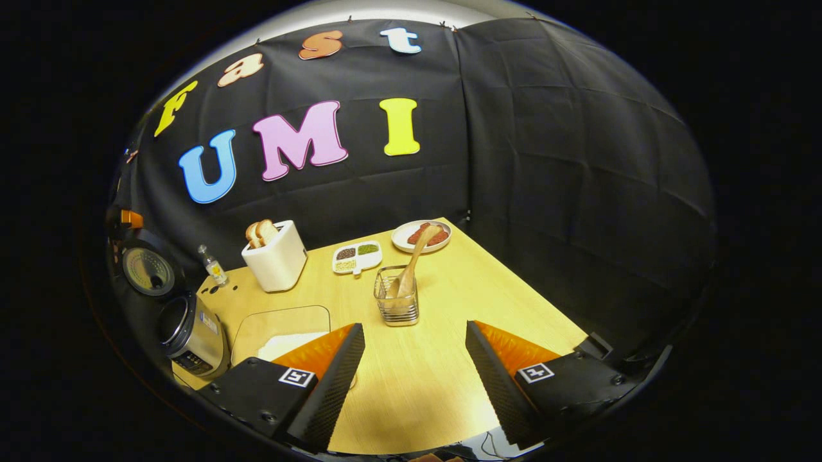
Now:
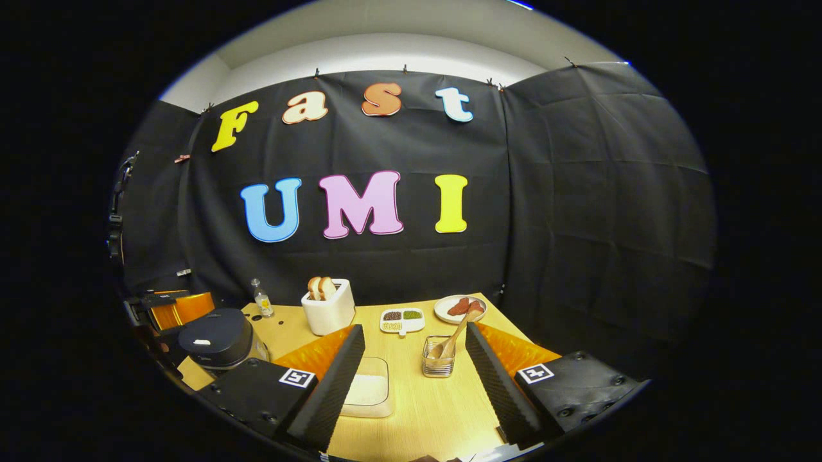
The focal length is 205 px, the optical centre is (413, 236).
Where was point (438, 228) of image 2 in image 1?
[387, 151]
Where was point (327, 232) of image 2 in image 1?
[266, 174]
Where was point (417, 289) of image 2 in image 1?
[371, 219]
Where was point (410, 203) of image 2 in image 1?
[352, 129]
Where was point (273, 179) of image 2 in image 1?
[208, 138]
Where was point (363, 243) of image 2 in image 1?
[306, 178]
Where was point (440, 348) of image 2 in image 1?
[397, 284]
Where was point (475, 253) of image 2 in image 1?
[433, 175]
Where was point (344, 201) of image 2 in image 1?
[280, 139]
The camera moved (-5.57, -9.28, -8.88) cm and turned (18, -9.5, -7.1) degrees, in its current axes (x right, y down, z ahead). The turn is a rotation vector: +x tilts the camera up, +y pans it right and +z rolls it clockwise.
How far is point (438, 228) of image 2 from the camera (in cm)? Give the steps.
Same point in image 1: (387, 151)
Lens distortion: too large to triangulate
Depth by eye ≈ 93.5 cm
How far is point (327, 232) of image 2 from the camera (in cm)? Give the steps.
Same point in image 1: (266, 174)
Lens distortion: too large to triangulate
Depth by eye ≈ 82.7 cm
